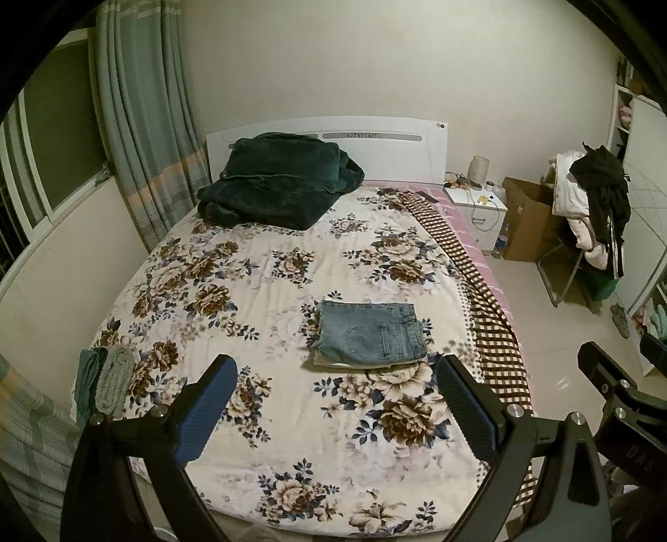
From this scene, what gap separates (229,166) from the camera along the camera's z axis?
4.612 ft

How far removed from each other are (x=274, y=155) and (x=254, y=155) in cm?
13.1

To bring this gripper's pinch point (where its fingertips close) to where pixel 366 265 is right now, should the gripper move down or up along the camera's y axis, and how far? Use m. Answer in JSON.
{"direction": "up", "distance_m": 0.110}

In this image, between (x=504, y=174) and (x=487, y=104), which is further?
(x=504, y=174)

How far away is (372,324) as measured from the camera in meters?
0.809

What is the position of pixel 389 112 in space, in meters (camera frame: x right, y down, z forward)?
(0.396, -1.233, 1.527)

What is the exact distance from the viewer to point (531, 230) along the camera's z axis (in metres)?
1.617

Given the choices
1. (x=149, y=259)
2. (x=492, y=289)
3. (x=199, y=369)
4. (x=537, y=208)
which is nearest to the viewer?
(x=199, y=369)

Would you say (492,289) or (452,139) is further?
(452,139)

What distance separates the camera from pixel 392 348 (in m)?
0.735

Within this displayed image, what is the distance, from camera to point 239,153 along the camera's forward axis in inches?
56.39

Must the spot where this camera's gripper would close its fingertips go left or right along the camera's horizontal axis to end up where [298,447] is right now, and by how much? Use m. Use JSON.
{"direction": "left", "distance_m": 0.099}

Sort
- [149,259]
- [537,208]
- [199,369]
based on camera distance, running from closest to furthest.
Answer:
[199,369] < [149,259] < [537,208]

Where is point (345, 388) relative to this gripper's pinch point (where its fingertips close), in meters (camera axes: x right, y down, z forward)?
(0.034, 0.284, 0.591)

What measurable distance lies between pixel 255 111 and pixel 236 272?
1376 mm

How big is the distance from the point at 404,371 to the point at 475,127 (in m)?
1.858

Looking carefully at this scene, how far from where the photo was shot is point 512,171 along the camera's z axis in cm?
166.4

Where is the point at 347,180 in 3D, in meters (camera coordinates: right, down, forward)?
(0.088, -0.693, 1.638)

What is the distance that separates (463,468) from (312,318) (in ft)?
2.360

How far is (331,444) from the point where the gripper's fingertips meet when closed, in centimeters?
62.7

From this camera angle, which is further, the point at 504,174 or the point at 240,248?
the point at 504,174

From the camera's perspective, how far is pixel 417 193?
1636mm

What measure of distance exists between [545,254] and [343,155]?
1963mm

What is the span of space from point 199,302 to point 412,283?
2.948 feet

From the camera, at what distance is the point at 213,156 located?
72.05 inches

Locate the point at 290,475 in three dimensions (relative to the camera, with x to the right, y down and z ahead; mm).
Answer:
(-120, 532, 551)

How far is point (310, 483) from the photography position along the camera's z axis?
53.4cm
